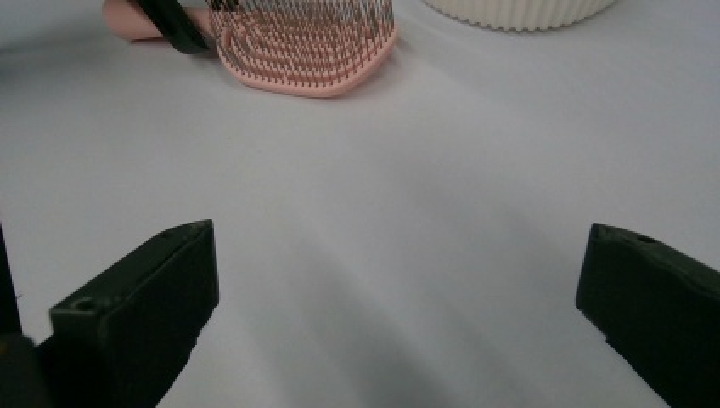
Seen from the camera, of the brush located at (x=306, y=43) and the spot at (x=218, y=201) the further one is the brush located at (x=306, y=43).
The direct distance between the brush located at (x=306, y=43) and the spot at (x=637, y=354) works out to 0.219 m.
The photo places the spot at (x=637, y=354) at a depth of 0.075 m.
From the lens, the spot at (x=495, y=240) is about 0.151 m away.
Going straight from the spot at (x=522, y=245) to the spot at (x=576, y=250) covers 0.020 m.
The camera is separated from the spot at (x=542, y=327) by 0.130 m.
The spot at (x=133, y=101) sits 0.243 m from the camera.
The range from the camera to the spot at (x=522, y=245) is 0.148 m.
